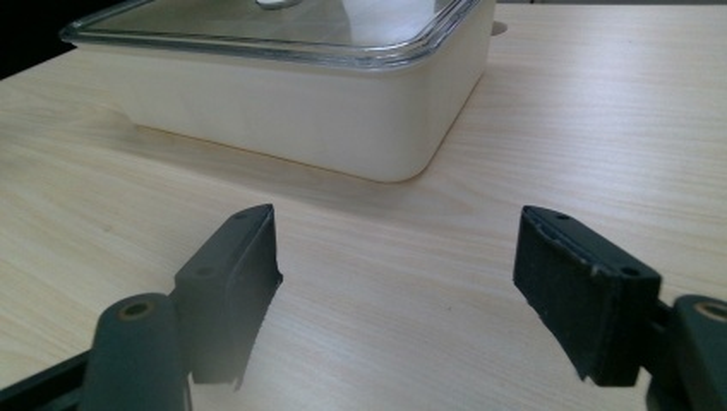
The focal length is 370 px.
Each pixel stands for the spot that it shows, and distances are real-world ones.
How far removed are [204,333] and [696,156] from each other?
27.4 centimetres

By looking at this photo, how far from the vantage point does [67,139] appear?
0.33m

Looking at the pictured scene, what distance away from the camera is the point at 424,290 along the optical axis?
17.3 centimetres

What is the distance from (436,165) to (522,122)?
77mm

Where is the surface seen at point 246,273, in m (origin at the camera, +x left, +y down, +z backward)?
(0.024, 0.014, -0.077)

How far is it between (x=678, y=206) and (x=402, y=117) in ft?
0.49

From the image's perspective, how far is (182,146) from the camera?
295 millimetres

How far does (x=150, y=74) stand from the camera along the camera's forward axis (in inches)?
9.96

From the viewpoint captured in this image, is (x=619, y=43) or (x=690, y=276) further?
(x=619, y=43)

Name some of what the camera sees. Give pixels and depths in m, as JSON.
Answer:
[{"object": "box", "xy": [292, 110], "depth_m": 0.215}]

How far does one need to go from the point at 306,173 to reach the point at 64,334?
152 millimetres

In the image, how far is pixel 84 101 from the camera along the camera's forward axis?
1.274ft

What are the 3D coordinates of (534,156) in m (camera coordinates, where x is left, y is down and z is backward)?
(-0.108, -0.031, -0.235)

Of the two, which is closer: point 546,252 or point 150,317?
point 150,317

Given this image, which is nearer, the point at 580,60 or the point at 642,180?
the point at 642,180

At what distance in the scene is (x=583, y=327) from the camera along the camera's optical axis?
0.242 feet

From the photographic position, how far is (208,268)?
0.07 m

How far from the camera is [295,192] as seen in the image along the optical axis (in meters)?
0.24
